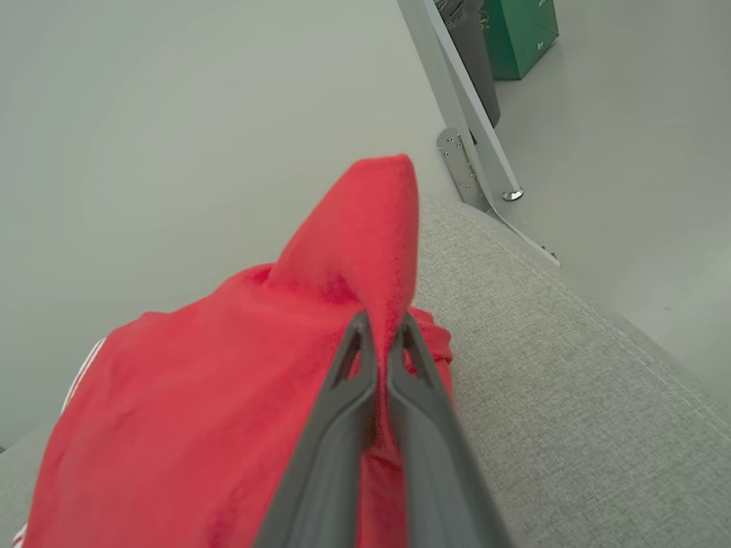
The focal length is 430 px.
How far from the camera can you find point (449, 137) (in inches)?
25.55

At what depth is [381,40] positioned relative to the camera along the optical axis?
0.534 meters

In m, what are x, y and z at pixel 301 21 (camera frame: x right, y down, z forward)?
(-0.071, -0.283, 0.488)

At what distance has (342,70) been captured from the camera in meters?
0.536

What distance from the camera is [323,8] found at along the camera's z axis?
1.606 ft

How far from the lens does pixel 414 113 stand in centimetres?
60.6

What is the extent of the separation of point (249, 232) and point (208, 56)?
0.217 m

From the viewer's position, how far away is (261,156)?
55.6 cm

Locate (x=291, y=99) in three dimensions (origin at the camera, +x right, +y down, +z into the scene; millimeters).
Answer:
(-88, -213, 533)

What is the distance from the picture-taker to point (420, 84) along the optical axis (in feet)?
1.922

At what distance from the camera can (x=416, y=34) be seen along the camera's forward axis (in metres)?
0.549

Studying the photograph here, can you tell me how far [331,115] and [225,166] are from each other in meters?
0.150

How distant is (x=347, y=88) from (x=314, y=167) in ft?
0.354

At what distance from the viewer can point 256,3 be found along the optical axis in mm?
463

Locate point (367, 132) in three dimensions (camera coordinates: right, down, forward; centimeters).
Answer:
(0.4, -19.2, 59.3)
